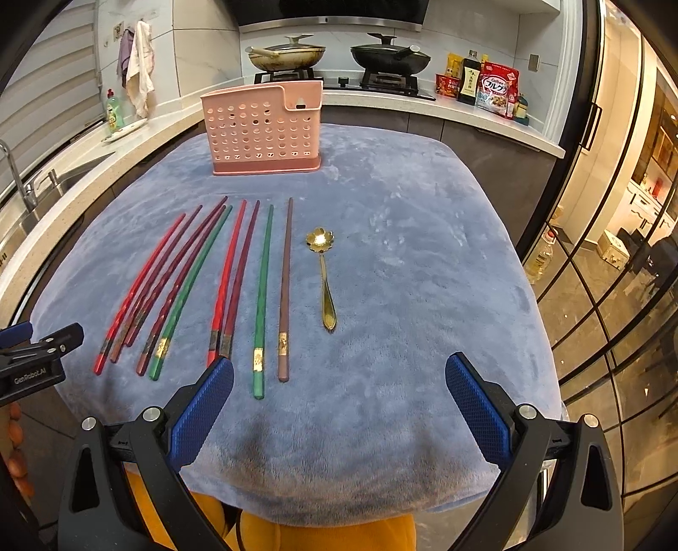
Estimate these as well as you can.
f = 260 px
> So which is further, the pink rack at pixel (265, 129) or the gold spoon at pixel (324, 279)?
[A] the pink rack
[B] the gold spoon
[A]
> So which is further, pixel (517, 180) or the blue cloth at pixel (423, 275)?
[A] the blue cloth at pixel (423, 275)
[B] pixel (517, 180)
[B]
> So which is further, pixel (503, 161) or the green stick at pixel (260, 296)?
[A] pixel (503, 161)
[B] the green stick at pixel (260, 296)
[A]
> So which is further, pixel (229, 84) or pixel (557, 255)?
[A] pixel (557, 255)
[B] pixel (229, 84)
[A]
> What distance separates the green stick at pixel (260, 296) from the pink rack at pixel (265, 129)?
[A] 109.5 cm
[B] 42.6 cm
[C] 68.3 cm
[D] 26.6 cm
[D]
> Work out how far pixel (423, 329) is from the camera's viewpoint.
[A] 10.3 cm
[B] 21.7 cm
[B]
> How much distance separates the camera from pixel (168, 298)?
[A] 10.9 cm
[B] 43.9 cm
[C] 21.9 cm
[C]
